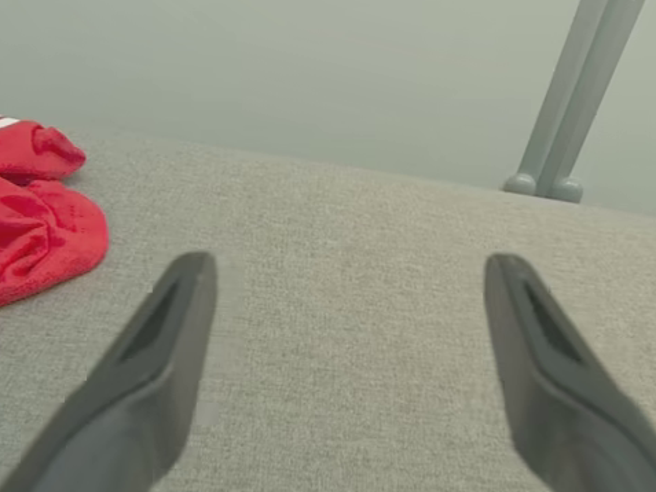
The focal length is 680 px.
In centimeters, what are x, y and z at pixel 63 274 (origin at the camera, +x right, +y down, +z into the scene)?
(-12.2, 1.3, 30.9)

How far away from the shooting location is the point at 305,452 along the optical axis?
25.9cm

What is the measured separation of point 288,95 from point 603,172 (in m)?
0.390

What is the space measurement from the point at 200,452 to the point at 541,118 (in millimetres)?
627

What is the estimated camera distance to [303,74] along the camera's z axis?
2.381ft

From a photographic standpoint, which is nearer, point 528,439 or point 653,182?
point 528,439

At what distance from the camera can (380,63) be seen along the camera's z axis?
720 millimetres

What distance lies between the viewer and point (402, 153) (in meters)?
0.782

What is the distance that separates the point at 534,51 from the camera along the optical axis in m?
0.717

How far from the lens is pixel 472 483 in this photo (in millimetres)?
261

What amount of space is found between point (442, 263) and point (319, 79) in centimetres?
40.5

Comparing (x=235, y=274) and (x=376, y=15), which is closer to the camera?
(x=235, y=274)

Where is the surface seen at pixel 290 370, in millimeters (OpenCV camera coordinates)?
(-16, 54, 291)

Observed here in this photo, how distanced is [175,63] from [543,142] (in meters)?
0.426

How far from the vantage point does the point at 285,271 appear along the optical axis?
0.347 meters

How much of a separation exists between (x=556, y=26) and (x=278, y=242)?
485mm

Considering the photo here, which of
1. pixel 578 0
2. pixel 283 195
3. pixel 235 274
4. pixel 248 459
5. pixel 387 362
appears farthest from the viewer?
pixel 578 0

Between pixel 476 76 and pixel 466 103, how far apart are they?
33 mm

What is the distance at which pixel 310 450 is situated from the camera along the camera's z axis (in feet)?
0.852

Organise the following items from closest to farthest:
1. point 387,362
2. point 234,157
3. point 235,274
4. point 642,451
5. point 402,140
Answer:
point 642,451, point 387,362, point 235,274, point 234,157, point 402,140

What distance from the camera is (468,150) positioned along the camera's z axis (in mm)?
782

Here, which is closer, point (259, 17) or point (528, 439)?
point (528, 439)

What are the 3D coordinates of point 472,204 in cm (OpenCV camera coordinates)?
(9.8, -2.8, 45.8)
